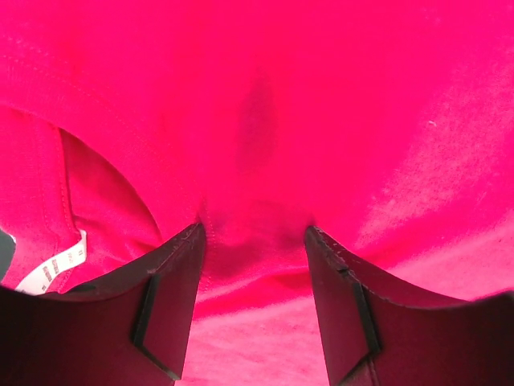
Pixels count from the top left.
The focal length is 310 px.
* **jaw tips to the cloth at (261, 121) forward along the tool axis:** 17 millimetres.
* **the white label at (38, 281) left/right from fingers:** 113 millimetres to the left.
* **left/right shift for the cloth at (261, 121):** 3 millimetres to the right.
* **the white label at (38, 281) depth estimate:** 161 millimetres.
